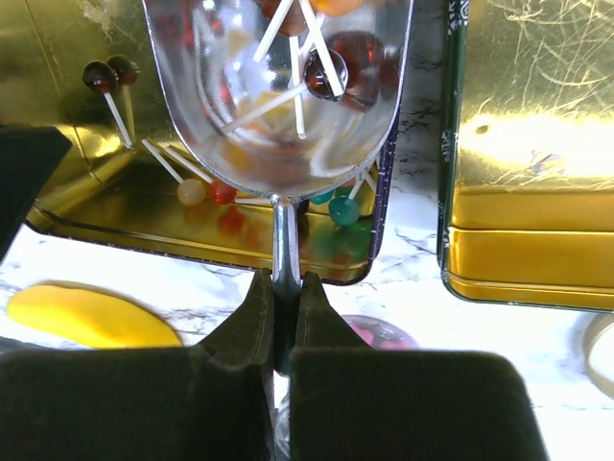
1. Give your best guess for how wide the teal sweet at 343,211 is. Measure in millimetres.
13
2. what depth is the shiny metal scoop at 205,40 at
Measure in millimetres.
103
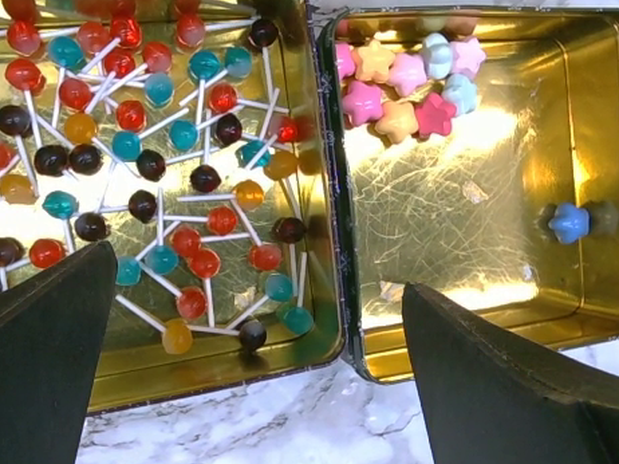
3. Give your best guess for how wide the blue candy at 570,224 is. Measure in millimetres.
21
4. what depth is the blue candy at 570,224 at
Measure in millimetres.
304
